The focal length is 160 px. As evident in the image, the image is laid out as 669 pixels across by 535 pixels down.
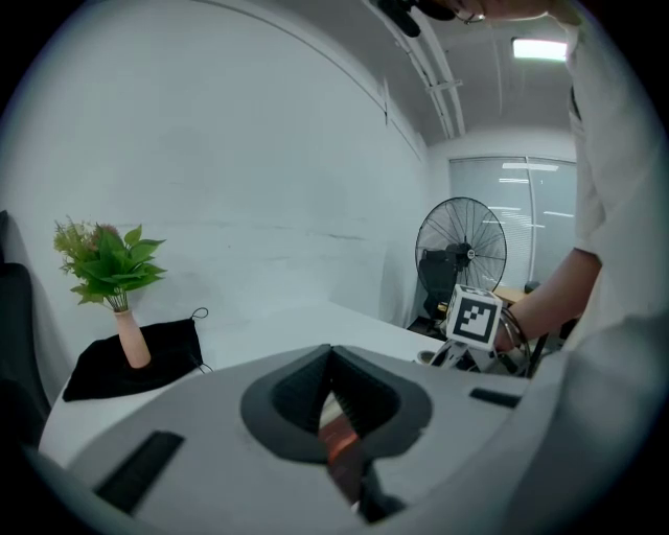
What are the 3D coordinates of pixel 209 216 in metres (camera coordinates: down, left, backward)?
(-0.144, 0.354, -0.367)

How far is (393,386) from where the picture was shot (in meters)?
0.06

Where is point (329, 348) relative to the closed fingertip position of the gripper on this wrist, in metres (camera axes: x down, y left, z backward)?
(0.001, 0.011, 0.011)

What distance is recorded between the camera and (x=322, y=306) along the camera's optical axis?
670mm

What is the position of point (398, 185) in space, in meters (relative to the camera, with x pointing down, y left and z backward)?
(-0.685, -0.533, -1.173)

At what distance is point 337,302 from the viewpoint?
2.609 ft

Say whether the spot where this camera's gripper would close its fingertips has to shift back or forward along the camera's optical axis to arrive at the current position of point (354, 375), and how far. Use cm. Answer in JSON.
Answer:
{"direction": "back", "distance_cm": 3.3}

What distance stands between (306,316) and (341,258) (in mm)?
334

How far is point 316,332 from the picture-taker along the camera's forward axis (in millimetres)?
454

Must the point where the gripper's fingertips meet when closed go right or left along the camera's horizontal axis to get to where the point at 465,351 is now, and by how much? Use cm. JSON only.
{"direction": "right", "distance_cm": 16.9}

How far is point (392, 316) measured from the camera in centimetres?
137.7

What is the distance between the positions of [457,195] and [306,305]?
8.178 feet

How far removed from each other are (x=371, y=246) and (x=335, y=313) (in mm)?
534

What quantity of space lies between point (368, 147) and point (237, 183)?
2.724ft

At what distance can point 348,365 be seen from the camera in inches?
3.25

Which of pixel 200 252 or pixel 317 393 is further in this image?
pixel 200 252

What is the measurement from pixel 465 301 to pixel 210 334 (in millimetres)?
580

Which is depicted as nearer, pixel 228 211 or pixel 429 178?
pixel 228 211

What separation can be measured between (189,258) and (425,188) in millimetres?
2404

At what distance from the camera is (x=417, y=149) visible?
5.056ft

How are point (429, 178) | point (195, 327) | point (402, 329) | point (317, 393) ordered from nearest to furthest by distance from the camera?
point (317, 393), point (195, 327), point (402, 329), point (429, 178)

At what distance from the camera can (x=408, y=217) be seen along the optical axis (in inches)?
54.02

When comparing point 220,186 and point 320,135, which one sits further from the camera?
point 320,135

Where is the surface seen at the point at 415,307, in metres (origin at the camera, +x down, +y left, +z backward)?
(0.543, -1.090, -1.958)

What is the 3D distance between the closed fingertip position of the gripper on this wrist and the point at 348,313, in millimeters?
516

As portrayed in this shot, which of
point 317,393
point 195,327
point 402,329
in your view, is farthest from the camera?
point 402,329

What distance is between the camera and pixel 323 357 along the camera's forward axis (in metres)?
0.09
